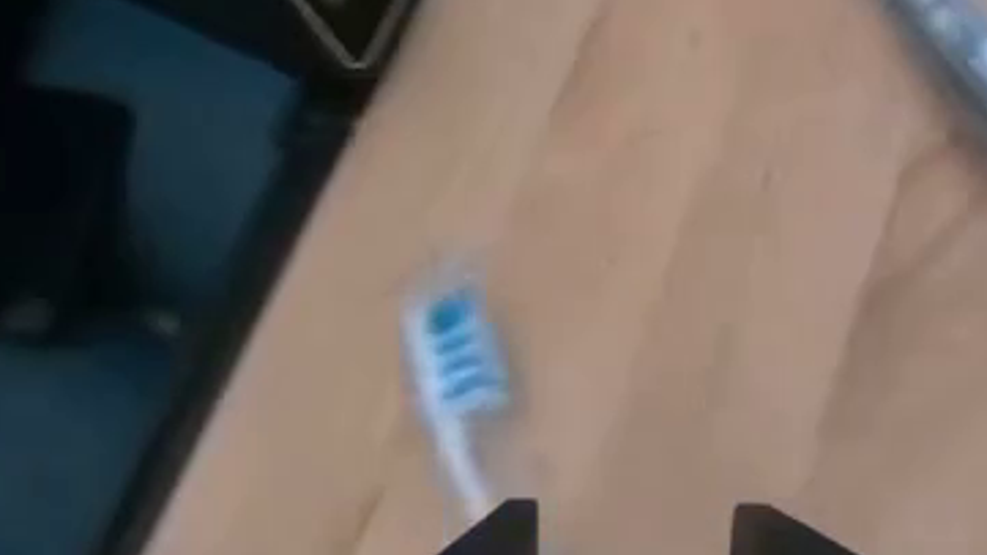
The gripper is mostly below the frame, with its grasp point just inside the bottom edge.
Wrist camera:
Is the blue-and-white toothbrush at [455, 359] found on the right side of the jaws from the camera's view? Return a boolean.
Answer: False
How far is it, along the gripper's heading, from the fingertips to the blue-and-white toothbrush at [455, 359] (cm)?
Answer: 10.2
